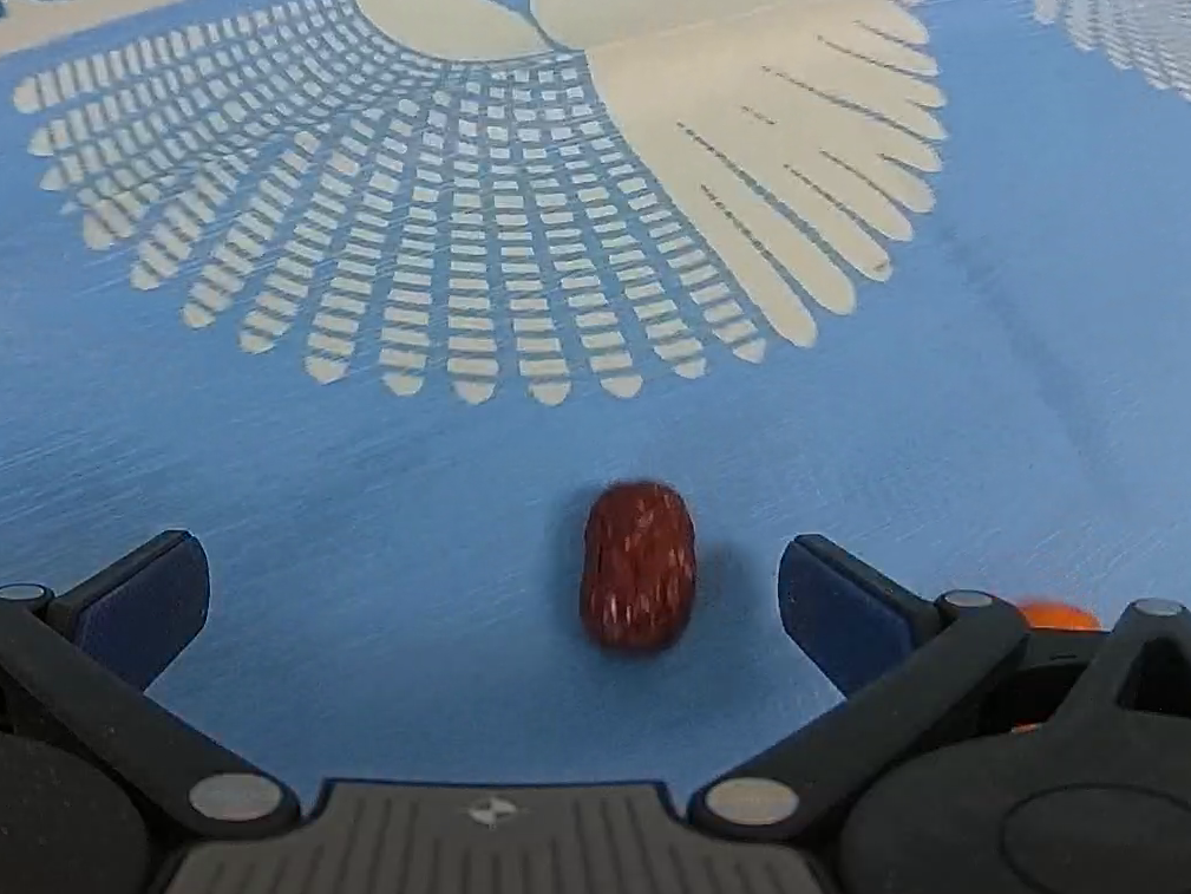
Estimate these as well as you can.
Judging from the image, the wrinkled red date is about 3.0 cm long.
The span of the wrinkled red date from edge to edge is 2.0 cm.
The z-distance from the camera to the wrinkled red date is 14.9 cm.
